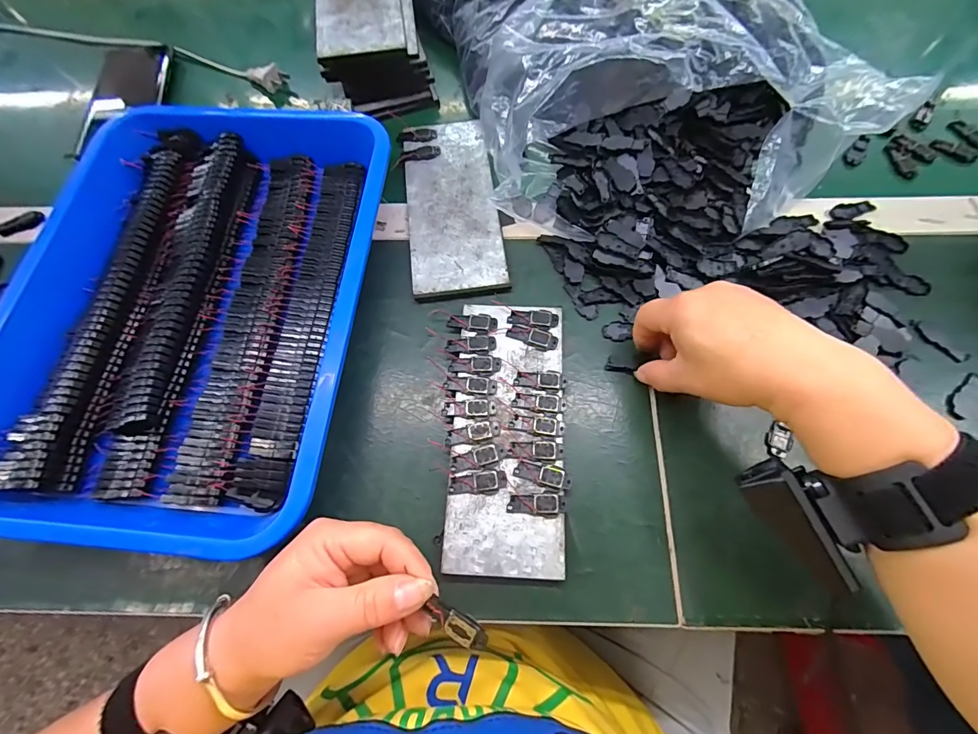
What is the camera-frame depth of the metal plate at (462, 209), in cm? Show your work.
Opposite edges: (438, 124), (459, 294)
Physical size across the line of sight: about 15.3 cm
Size in the image = sqrt((459 - 438)^2 + (294 - 124)^2) = 171 px
Focal length: about 430 px
Depth = focal length * physical size / size in the image = 430 * 15.3 / 171 = 38.5 cm
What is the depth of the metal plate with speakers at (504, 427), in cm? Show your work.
Opposite edges: (506, 304), (504, 579)
Physical size across the line of sight: about 19.9 cm
Size in the image = sqrt((506 - 504)^2 + (579 - 304)^2) = 275 px
Depth = focal length * physical size / size in the image = 430 * 19.9 / 275 = 31.1 cm
